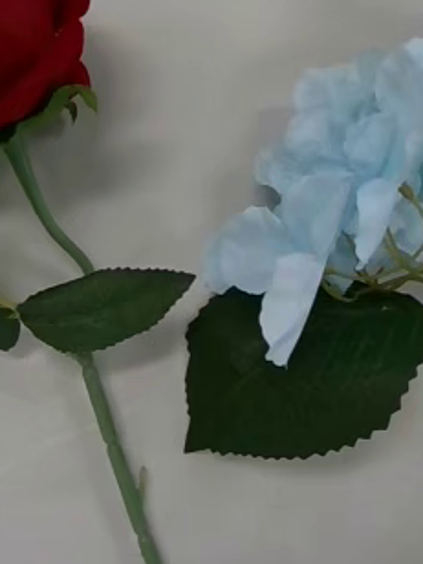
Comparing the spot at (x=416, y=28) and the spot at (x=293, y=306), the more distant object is the spot at (x=416, y=28).
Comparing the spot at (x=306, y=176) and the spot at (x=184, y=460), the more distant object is the spot at (x=184, y=460).
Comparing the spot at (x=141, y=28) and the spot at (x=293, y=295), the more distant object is the spot at (x=141, y=28).
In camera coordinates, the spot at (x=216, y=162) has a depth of thirty centimetres.
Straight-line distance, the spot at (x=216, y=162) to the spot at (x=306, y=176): seven centimetres.
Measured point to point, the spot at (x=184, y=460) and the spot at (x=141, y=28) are eighteen centimetres apart.
